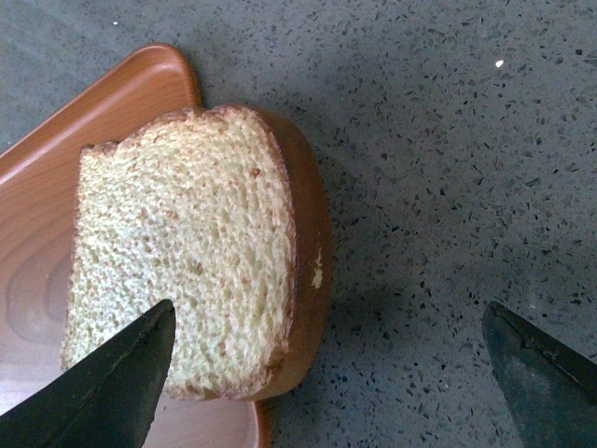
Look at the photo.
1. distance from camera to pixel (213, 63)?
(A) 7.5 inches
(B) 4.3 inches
(A) 7.5 inches
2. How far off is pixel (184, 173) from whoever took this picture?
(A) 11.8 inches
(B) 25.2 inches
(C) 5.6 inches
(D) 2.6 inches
(C) 5.6 inches
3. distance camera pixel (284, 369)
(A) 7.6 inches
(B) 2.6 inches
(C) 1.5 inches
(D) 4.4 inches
(D) 4.4 inches
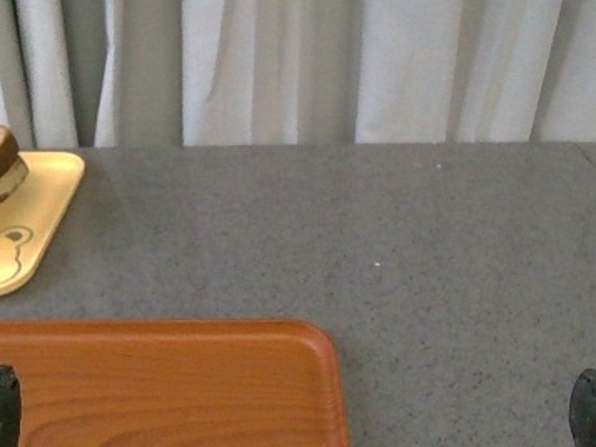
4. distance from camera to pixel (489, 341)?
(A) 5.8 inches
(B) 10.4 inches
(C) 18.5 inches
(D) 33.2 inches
(C) 18.5 inches
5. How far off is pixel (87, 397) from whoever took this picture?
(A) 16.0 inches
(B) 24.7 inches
(A) 16.0 inches
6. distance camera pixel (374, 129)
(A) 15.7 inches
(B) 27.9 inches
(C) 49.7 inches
(B) 27.9 inches
